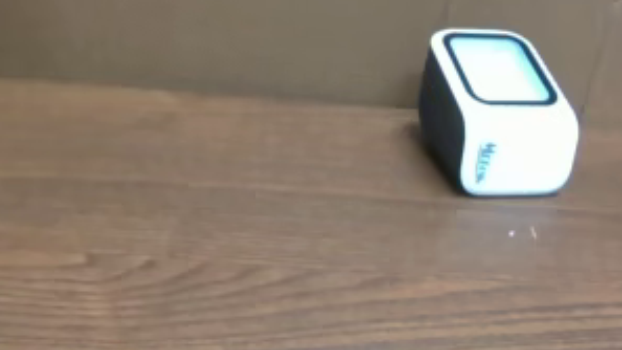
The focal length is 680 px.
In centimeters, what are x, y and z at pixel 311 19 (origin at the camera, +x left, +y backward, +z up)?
(0.1, -60.8, 13.7)

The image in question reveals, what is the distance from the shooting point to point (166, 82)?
0.633m

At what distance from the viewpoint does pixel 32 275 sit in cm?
37.1

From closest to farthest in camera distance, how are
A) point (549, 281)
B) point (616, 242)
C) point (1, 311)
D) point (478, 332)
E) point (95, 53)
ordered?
point (1, 311)
point (478, 332)
point (549, 281)
point (616, 242)
point (95, 53)

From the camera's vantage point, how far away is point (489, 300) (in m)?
0.405

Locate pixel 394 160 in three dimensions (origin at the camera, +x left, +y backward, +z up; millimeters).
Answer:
(-65, -549, 12)

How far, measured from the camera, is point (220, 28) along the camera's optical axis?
609mm

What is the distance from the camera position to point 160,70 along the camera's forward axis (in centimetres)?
62.6

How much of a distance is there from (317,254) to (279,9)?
0.872 ft

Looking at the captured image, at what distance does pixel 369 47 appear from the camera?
2.040 ft

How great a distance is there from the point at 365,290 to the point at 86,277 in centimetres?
16.0

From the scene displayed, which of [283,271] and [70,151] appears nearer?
[283,271]

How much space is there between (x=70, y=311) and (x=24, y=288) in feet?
0.111

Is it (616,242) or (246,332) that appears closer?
(246,332)

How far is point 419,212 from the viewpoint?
482mm

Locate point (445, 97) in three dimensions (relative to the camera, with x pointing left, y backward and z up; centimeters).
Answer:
(-9.9, -51.8, 5.8)

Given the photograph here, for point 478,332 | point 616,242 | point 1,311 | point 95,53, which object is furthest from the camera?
point 95,53

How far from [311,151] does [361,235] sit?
11.6cm

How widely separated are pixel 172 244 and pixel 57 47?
0.969ft

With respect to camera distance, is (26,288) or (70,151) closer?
(26,288)

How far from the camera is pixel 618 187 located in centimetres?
55.0

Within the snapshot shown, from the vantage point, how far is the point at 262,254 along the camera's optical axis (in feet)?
1.367

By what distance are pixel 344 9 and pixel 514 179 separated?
212 mm
